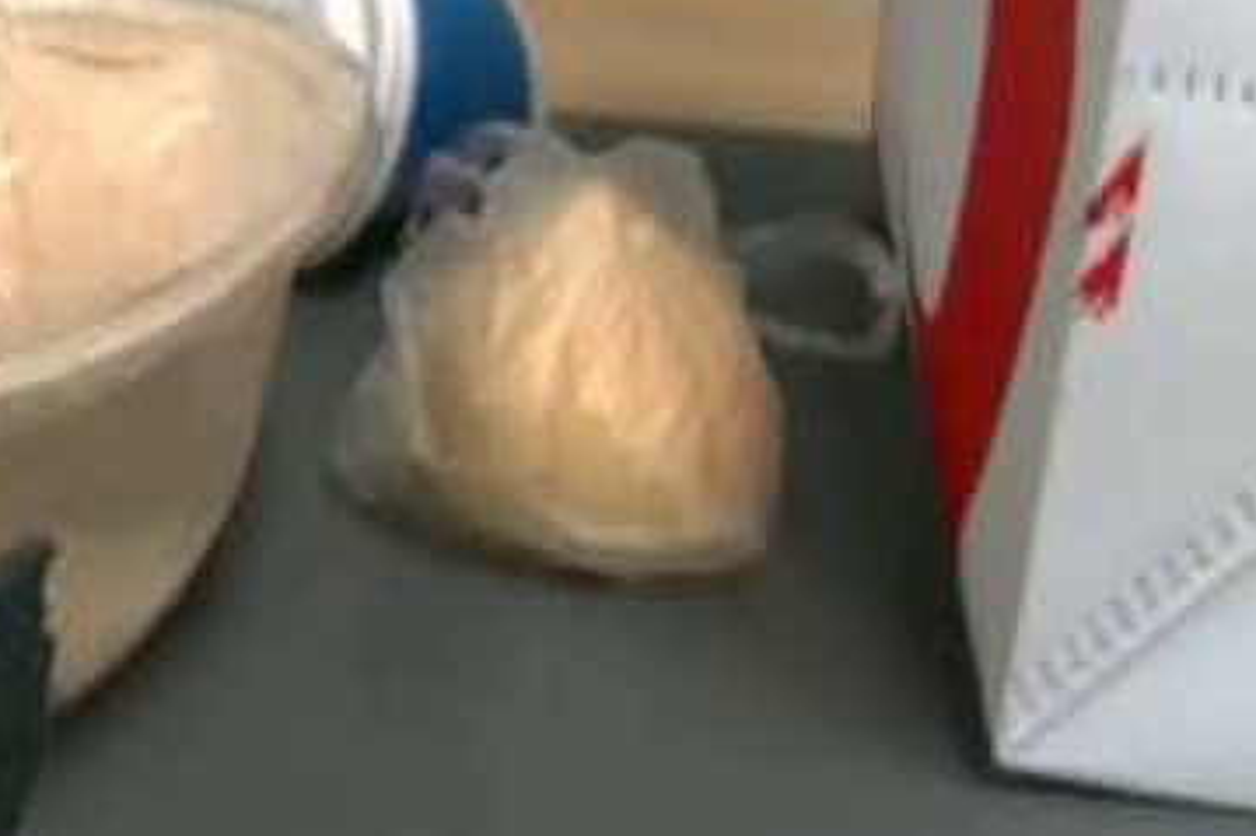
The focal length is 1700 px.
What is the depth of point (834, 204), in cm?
54.3
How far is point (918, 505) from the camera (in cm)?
38.1
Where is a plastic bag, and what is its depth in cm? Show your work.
Pixel: (568, 404)
Edges: (385, 291), (776, 398)
Size in pixels = sqrt((776 - 385)^2 + (398 - 291)^2) = 405 px
True size ≈ 8.4 cm
Depth = focal length * true size / size in pixels = 1700 * 8.4 / 405 = 35.3 cm
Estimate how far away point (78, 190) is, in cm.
37.4
